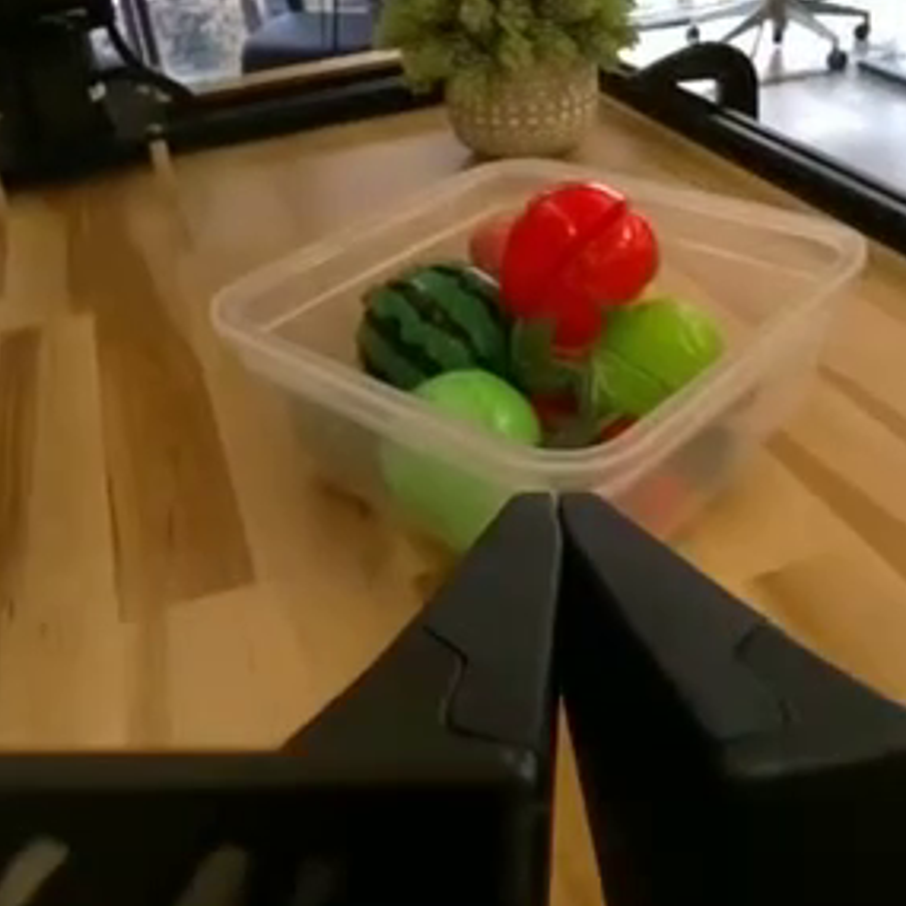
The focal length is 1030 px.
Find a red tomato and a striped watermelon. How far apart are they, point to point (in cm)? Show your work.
Red tomato: pixel (580, 265), depth ~ 33.8 cm
Striped watermelon: pixel (430, 329), depth ~ 35.1 cm
Difference in the image plane ~ 5.3 cm
Depth difference = 35.1 - 33.8 = 1.3 cm
Distance = sqrt(difference in the image plane**2 + depth difference**2) = sqrt(5.3**2 + 1.3**2) = 5.5 cm
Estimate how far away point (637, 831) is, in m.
0.072
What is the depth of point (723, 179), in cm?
59.2
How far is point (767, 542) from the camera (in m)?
0.327
